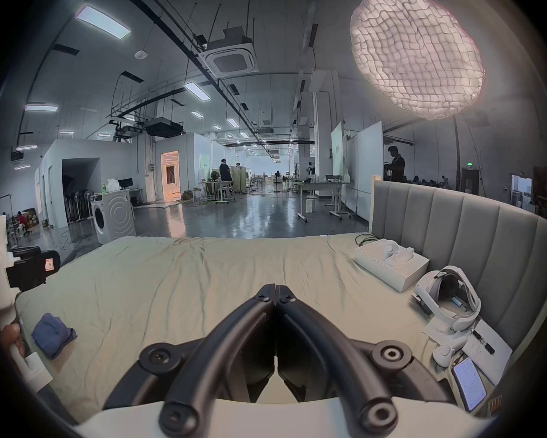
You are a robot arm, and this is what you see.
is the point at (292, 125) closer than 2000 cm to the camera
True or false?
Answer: True
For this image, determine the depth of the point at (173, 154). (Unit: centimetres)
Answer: Approximately 647.0 cm
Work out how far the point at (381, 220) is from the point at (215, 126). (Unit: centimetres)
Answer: Approximately 822.0 cm
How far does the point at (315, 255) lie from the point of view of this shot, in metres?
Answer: Approximately 0.789 m
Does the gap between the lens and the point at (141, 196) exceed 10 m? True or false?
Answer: False
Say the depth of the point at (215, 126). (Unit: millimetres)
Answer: Approximately 6926 mm
